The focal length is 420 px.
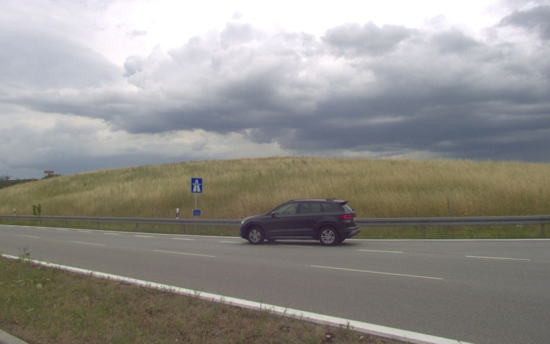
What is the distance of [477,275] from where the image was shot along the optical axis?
321 inches

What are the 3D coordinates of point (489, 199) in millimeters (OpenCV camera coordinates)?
(10769, 1393, 22427)

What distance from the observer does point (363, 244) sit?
14.5m

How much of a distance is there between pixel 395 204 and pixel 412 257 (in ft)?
38.9

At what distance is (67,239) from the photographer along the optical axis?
1867 centimetres

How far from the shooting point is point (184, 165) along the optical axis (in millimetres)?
56722

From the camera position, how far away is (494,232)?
1690 cm

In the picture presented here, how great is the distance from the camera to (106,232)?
937 inches

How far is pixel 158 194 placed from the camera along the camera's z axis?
3524 cm

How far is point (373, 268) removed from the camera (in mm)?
9171

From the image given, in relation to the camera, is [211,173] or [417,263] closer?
[417,263]

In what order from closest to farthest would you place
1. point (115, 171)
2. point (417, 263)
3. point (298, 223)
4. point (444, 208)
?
1. point (417, 263)
2. point (298, 223)
3. point (444, 208)
4. point (115, 171)

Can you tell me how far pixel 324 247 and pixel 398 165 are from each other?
96.3ft

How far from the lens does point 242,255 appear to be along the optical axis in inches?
464

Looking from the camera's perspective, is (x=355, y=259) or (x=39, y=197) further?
(x=39, y=197)

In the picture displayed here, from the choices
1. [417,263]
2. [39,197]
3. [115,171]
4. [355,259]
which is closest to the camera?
[417,263]

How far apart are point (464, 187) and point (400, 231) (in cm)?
1178

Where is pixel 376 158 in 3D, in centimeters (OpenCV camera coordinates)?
(1050, -130, 4548)

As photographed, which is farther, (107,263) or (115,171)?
(115,171)

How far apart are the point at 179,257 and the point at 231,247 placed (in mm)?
3150

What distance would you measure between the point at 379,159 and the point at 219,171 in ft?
57.3

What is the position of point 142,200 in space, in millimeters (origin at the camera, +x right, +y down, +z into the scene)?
(-11035, 2245, 34007)

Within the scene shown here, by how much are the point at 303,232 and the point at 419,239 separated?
4622mm
